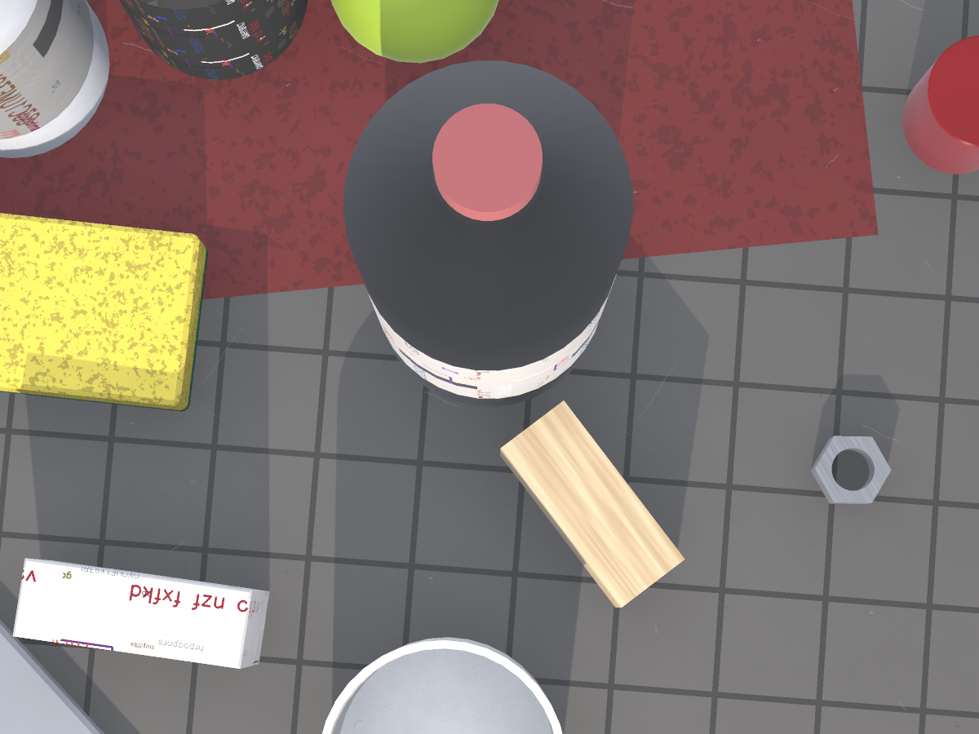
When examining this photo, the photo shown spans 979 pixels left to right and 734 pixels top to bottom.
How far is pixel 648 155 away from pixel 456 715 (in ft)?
0.765

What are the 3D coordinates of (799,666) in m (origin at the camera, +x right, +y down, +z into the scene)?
(0.121, 0.117, 0.982)

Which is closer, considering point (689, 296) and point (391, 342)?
point (391, 342)

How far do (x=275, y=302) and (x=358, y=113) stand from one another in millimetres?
82

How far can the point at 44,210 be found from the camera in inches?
39.32

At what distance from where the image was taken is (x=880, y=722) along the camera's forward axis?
0.980 meters

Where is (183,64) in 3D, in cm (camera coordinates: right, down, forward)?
(-11.8, -11.7, 97.6)

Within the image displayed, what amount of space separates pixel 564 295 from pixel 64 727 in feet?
1.079

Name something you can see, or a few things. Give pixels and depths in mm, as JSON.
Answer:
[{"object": "nut", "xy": [873, 462], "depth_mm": 976}, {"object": "box", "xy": [140, 613], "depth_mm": 912}]

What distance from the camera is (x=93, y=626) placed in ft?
2.990

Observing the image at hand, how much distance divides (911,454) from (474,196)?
0.358 m

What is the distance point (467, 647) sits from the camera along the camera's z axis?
2.979 ft

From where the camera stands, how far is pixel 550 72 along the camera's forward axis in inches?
39.51

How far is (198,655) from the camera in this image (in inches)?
35.84

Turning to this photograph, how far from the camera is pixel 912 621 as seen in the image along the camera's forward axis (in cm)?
98.3

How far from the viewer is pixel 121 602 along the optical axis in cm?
91.2
